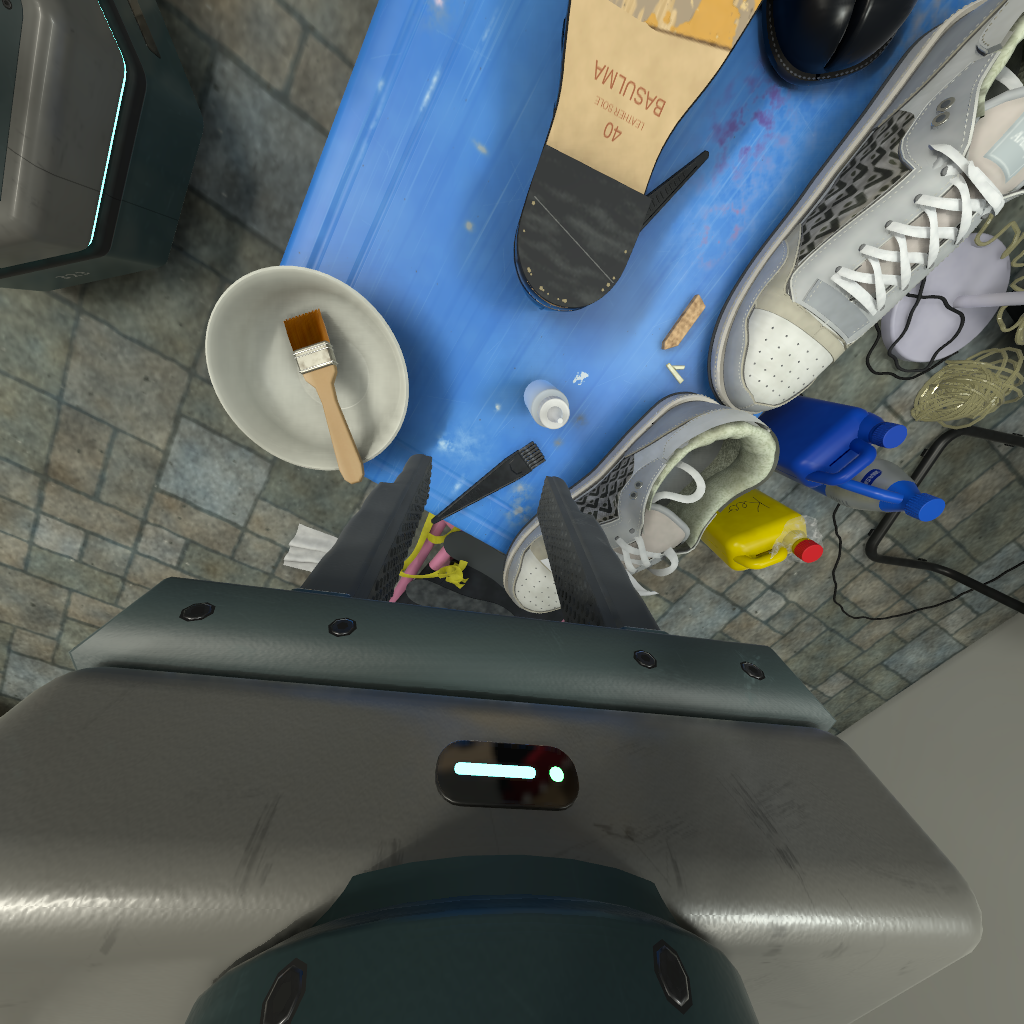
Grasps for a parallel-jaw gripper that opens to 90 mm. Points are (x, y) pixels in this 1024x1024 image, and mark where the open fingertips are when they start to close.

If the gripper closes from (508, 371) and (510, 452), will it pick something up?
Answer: No

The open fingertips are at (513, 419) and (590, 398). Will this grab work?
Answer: Yes

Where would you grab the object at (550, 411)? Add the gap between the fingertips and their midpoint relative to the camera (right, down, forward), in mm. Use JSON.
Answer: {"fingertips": [[529, 429], [573, 389]], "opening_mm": 44, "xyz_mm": [30, -78, 289]}

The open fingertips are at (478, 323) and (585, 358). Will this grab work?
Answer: No

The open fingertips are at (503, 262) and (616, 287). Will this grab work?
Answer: Yes

